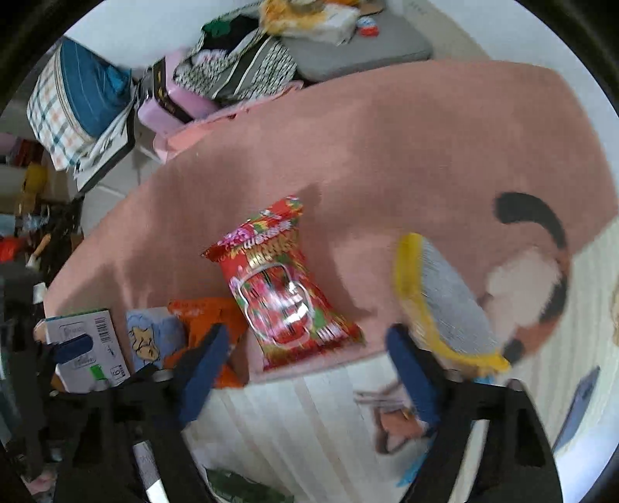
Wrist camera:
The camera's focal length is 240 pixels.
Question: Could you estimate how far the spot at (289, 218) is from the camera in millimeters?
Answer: Roughly 189mm

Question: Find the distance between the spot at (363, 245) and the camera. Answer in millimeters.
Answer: Roughly 189mm

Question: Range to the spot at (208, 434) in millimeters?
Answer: Roughly 225mm

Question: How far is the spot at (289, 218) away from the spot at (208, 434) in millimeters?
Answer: Roughly 281mm

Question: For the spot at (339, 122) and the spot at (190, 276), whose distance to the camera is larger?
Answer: The spot at (190, 276)

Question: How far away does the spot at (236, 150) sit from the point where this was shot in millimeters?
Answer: Roughly 210mm

